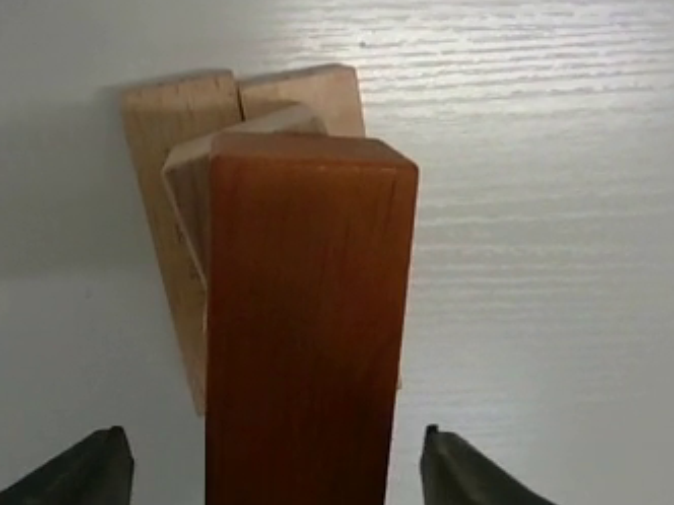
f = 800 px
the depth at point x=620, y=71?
Judging by eye, point x=620, y=71 is 19.1 cm from the camera.

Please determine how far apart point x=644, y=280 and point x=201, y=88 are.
In the real scene, point x=644, y=280 and point x=201, y=88 are separated by 12.0 cm, point to point.

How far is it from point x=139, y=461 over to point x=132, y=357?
Taking depth into account, point x=139, y=461 and point x=132, y=357 are 2.9 cm apart.

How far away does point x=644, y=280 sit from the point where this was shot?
Relative to the camera, point x=644, y=280 sits at a depth of 20.5 cm.

